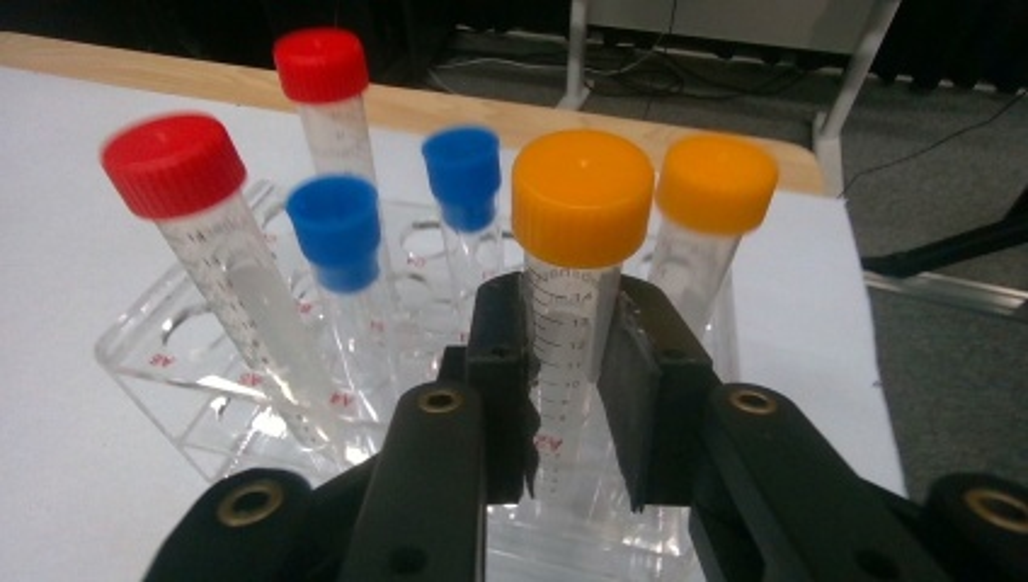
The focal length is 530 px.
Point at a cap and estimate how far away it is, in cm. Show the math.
Pixel: (583, 173)
Opposite edges: (512, 200), (650, 200)
Apparent size = 650 - 512 = 138 px
Physical size: about 1.6 cm
Distance = focal length * physical size / apparent size = 530 * 1.6 / 138 = 6.1 cm
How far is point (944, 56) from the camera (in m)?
1.65
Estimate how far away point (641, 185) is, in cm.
6.2
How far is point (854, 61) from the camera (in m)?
1.32
